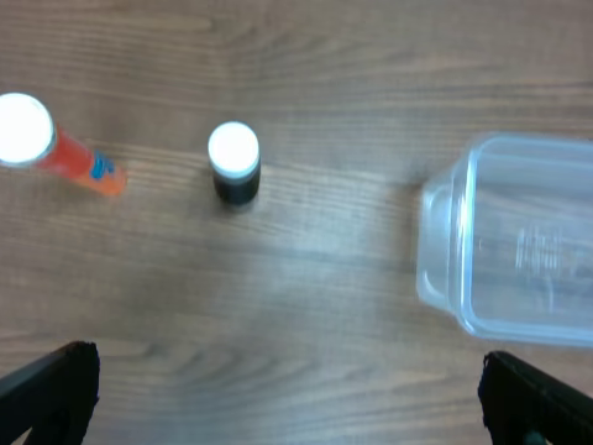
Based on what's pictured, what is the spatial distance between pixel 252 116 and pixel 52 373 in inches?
11.64

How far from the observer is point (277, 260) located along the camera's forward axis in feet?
1.105

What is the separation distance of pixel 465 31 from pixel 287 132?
0.640 ft

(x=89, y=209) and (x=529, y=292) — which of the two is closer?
(x=89, y=209)

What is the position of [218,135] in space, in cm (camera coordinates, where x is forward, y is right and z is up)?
(23.0, -4.5, 5.0)

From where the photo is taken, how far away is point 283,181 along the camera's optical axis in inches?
13.52

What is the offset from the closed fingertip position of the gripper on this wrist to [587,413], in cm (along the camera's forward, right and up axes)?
(-3.0, 5.0, 0.3)

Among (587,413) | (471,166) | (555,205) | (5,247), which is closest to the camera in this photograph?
(587,413)

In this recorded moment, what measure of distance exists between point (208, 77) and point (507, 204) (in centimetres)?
28.8

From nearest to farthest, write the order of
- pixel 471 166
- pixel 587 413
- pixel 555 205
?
1. pixel 587 413
2. pixel 471 166
3. pixel 555 205

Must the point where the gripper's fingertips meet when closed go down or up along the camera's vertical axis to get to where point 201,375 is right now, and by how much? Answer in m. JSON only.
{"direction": "down", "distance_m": 0.090}

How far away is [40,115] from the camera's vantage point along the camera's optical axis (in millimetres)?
198

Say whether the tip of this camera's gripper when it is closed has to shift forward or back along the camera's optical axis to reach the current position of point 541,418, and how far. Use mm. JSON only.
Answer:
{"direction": "back", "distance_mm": 21}

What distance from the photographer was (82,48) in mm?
337

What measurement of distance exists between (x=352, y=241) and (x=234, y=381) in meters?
0.151

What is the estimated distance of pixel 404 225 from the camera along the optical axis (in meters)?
0.351

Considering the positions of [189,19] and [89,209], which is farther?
[189,19]

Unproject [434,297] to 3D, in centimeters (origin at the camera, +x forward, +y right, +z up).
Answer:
(34.6, 11.8, -6.4)

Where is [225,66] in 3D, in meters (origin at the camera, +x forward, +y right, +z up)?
(0.348, -0.062, 0.136)

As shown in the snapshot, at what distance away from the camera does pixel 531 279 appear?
358 mm

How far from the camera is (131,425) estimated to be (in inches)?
12.33

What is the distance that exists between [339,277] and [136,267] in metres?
0.168

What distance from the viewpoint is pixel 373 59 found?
0.362 m

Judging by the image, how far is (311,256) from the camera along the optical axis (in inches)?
13.39

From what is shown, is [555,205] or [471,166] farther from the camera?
[555,205]

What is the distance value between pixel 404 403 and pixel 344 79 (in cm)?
28.4

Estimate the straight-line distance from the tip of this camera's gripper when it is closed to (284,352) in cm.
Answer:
24.7
